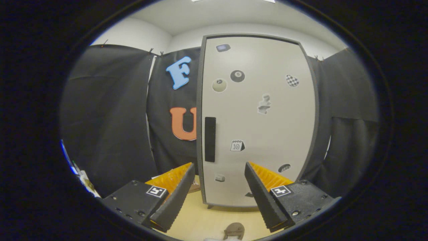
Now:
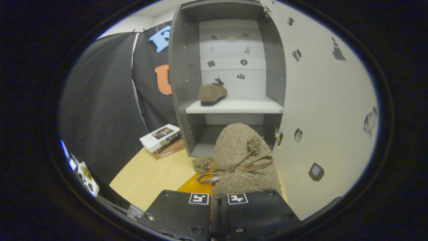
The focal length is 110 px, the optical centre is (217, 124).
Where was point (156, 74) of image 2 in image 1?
[171, 115]
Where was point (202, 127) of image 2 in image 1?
hidden
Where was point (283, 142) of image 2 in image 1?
hidden
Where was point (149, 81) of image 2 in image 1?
[164, 121]
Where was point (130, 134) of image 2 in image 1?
[138, 166]
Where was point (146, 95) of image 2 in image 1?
[159, 134]
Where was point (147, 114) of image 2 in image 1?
[158, 151]
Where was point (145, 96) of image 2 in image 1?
[158, 134]
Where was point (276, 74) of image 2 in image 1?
hidden
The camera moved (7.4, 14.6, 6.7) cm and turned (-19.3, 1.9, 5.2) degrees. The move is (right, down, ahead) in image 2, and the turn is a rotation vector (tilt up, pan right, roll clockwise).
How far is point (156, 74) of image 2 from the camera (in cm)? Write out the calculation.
In image 1: (171, 115)
Lens distortion: too large to triangulate
Depth ≈ 73.3 cm
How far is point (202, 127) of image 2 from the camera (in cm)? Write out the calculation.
In image 1: hidden, so can't triangulate
Depth ≈ 59.9 cm
